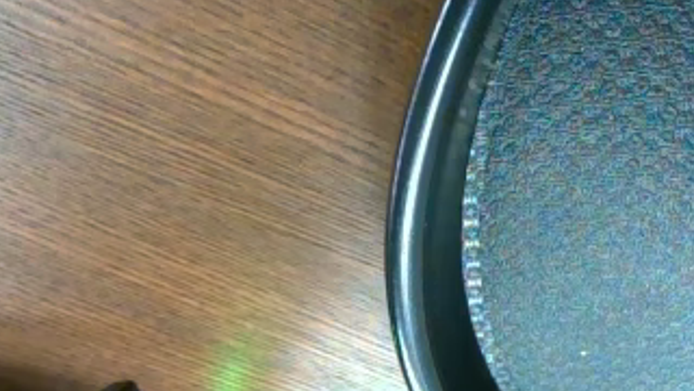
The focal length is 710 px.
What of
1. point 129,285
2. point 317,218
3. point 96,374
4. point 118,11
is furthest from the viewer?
point 96,374

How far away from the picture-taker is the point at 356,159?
15.7cm

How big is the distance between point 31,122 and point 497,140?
0.327ft

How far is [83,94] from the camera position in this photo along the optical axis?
0.15 metres

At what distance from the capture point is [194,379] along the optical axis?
21.3cm

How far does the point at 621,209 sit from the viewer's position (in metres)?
0.15

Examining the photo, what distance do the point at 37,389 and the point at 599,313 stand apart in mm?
164

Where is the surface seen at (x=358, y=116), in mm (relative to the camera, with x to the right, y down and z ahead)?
(3, -17, 150)

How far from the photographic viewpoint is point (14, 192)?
0.569 feet

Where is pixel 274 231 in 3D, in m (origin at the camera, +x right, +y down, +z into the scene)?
(-0.017, 0.008, 0.173)

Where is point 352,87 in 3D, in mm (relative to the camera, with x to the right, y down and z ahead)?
(2, -22, 145)

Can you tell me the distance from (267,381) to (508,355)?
7.0cm

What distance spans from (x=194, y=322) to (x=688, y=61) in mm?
140

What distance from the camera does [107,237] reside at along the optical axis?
0.590ft

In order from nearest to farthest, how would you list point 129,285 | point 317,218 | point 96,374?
point 317,218
point 129,285
point 96,374

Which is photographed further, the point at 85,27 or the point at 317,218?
the point at 317,218

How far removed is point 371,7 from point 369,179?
0.136 ft

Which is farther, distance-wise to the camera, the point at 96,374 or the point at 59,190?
the point at 96,374

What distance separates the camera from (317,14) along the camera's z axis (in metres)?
0.14

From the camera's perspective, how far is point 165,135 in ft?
0.52

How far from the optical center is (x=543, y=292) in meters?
0.17

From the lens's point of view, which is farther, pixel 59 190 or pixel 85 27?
pixel 59 190

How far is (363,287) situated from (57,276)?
7.8 cm
